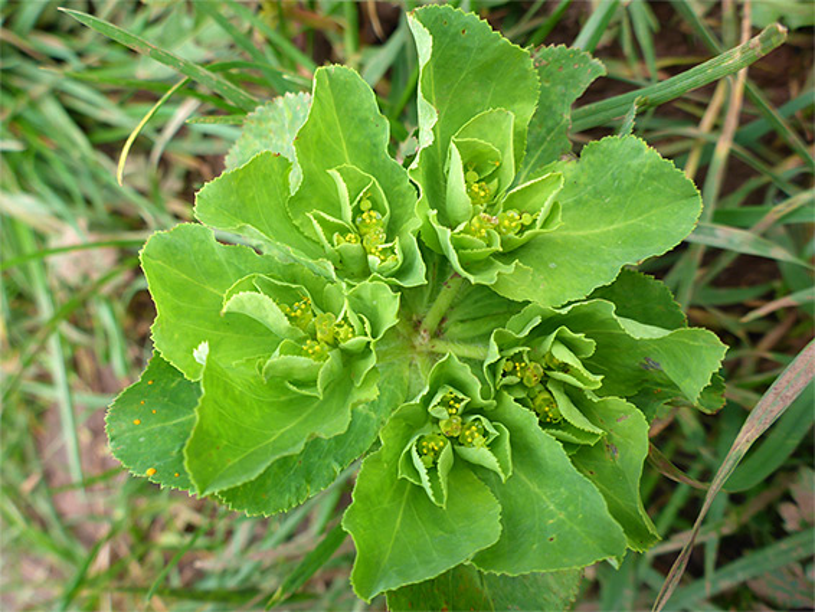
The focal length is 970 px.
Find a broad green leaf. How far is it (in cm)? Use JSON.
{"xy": [462, 92], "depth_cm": 10.0}
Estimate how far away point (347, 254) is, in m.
0.097
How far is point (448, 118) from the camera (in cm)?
10.1
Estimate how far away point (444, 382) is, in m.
0.097
